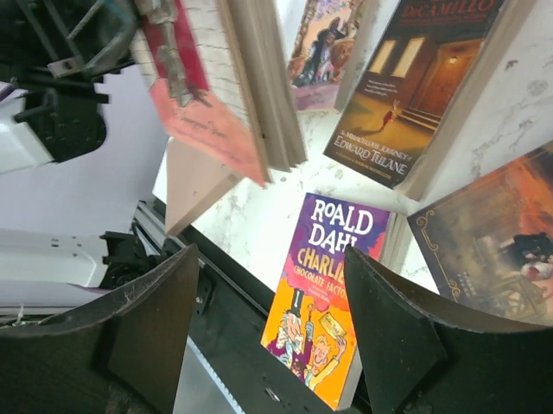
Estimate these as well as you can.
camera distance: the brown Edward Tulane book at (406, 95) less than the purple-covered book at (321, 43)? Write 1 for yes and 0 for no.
1

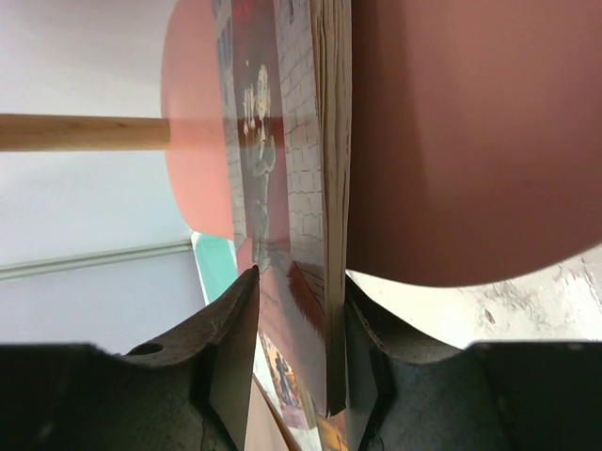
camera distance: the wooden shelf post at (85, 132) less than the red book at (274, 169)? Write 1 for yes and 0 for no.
0

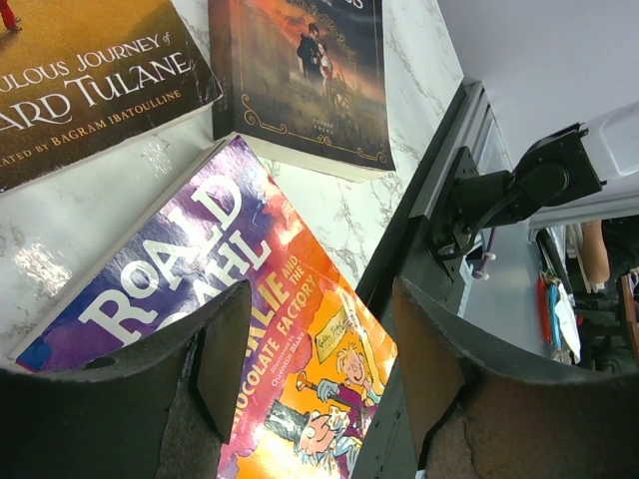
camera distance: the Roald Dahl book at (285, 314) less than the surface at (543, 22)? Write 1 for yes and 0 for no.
1

